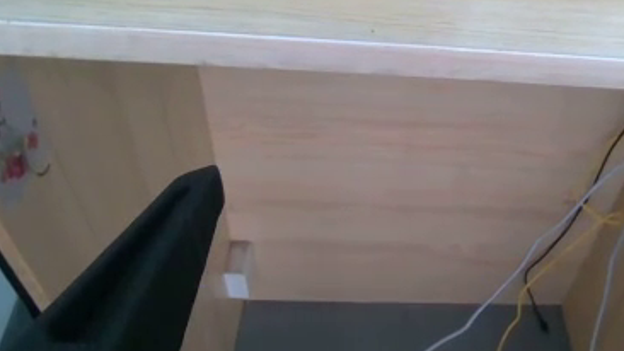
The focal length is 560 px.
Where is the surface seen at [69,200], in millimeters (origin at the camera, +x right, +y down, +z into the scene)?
(-204, 22, 517)

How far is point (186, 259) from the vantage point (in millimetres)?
115

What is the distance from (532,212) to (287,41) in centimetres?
89.2

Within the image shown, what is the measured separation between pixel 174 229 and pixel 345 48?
0.191m

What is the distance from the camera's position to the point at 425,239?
3.672 feet

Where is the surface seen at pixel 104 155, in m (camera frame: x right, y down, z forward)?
(-0.196, -0.018, 0.581)

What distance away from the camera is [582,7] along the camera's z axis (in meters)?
0.320

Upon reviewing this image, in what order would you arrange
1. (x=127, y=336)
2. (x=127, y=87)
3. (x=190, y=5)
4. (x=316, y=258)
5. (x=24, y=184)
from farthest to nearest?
1. (x=316, y=258)
2. (x=127, y=87)
3. (x=24, y=184)
4. (x=190, y=5)
5. (x=127, y=336)

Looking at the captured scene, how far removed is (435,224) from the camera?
3.576 ft

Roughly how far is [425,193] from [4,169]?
73.8 centimetres

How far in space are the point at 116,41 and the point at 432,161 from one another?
752 millimetres

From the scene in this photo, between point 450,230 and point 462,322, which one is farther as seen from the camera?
point 462,322

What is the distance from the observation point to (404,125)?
3.062 ft

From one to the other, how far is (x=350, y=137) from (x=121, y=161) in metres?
0.427

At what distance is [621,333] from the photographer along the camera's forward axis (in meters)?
0.964

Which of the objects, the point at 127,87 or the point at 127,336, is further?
the point at 127,87

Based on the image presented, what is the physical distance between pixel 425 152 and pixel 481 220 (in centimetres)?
21.3

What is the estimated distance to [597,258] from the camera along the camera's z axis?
1.070m

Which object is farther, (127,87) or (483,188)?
(483,188)

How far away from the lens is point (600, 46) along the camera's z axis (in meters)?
0.286

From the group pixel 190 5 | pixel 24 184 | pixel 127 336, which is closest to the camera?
pixel 127 336

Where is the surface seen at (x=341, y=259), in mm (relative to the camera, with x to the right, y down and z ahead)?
(63, 176, 1175)

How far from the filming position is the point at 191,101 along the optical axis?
34.11 inches
